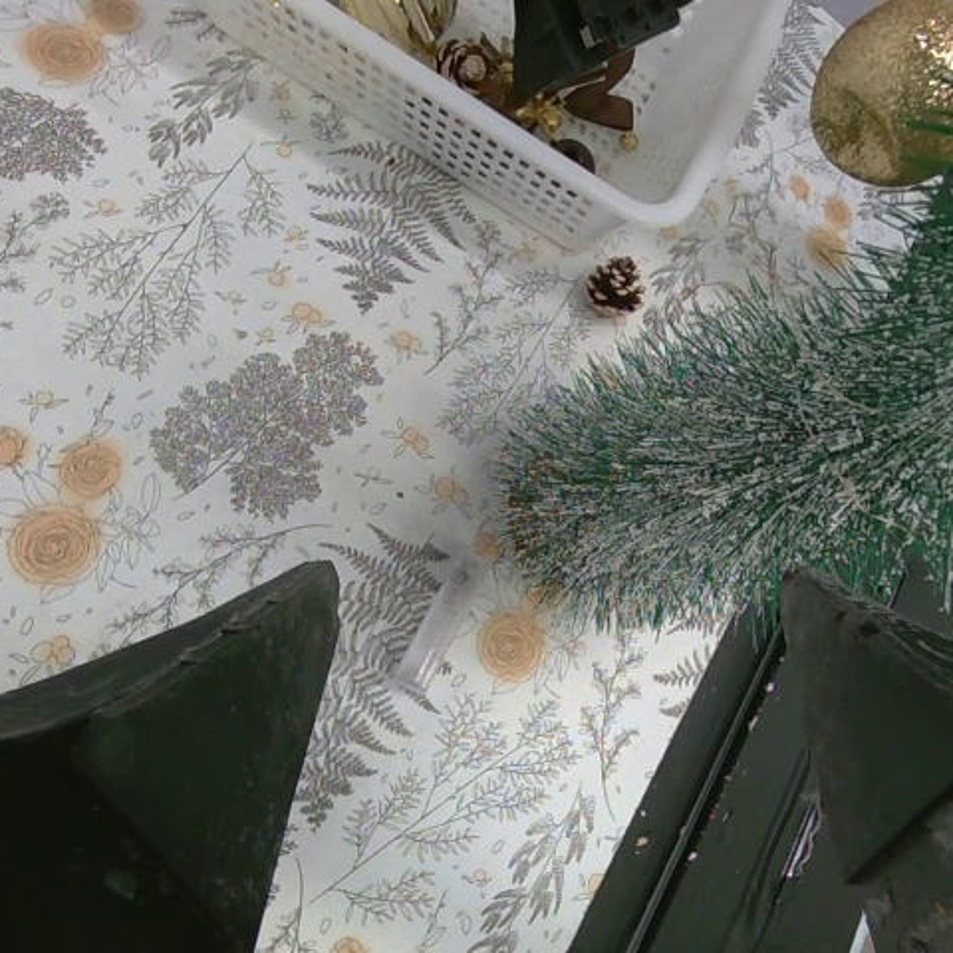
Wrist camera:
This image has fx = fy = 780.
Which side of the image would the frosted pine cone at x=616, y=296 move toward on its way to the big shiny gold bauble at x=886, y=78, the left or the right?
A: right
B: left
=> A: right
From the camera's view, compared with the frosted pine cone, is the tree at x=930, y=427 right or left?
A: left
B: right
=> B: right
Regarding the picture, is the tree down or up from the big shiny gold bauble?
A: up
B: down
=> B: down
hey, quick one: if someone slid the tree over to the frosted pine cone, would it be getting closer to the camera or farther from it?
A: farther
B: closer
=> A: farther
